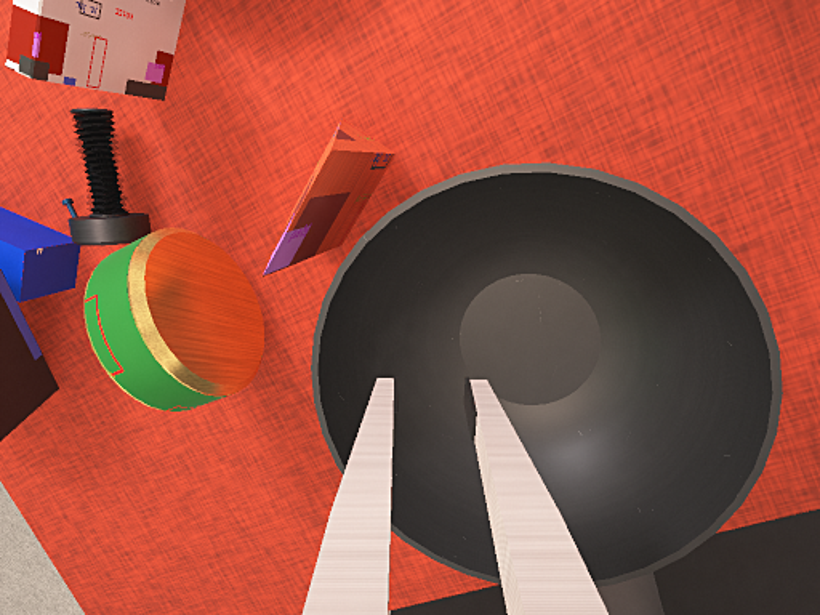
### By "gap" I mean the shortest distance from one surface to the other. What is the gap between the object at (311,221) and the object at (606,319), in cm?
2

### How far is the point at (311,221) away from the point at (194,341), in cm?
8

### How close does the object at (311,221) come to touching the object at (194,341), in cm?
4

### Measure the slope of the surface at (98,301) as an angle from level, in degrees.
30

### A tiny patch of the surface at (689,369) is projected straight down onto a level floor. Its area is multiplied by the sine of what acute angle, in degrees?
37

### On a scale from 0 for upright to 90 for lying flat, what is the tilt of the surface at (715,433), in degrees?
18

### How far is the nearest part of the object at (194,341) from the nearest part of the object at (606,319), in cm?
5

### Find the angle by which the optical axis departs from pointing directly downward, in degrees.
20

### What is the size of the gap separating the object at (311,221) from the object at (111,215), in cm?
8

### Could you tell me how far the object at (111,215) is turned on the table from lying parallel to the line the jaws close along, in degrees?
87

